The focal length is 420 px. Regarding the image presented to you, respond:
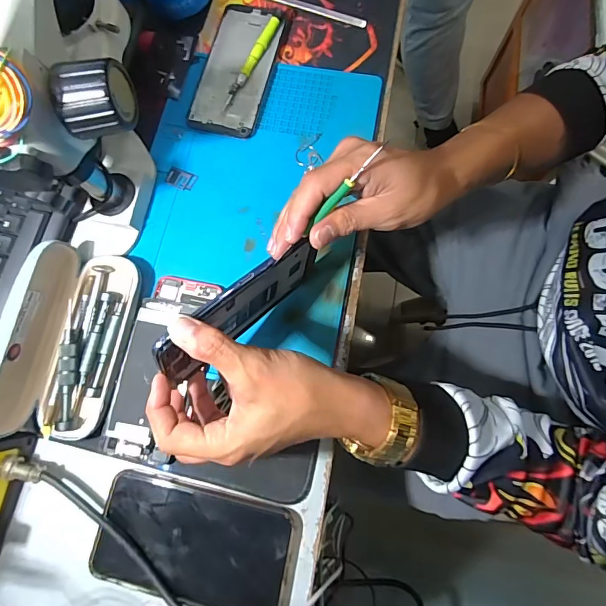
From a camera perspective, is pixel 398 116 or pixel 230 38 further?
pixel 398 116

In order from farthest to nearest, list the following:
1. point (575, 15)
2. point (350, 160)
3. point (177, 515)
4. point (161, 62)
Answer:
point (575, 15), point (161, 62), point (177, 515), point (350, 160)

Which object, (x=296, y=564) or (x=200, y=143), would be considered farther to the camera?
(x=200, y=143)

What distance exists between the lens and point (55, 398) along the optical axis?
384 millimetres

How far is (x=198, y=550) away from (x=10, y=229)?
31.6 cm

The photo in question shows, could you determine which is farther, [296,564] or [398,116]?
[398,116]

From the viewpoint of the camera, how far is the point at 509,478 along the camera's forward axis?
328mm

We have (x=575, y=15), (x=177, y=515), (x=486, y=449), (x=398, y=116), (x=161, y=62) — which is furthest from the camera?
(x=398, y=116)

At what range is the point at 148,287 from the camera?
0.41 metres

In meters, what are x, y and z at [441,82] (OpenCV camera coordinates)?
(0.327, -0.524, 0.912)

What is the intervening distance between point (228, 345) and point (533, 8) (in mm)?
977

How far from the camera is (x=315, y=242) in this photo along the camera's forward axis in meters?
0.28

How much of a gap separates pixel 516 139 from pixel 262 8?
326 mm

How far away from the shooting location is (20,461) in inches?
14.98

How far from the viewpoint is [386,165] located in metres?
0.27

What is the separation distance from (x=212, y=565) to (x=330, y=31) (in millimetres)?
528

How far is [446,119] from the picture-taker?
100.1cm

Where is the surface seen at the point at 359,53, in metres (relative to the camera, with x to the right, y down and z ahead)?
(0.065, -0.285, 0.436)

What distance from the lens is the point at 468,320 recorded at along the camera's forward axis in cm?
49.4

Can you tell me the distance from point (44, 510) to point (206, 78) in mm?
441

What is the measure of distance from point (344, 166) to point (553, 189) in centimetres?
35.9

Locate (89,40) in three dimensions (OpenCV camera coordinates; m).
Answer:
(-0.183, -0.227, 0.329)

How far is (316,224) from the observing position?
281 millimetres
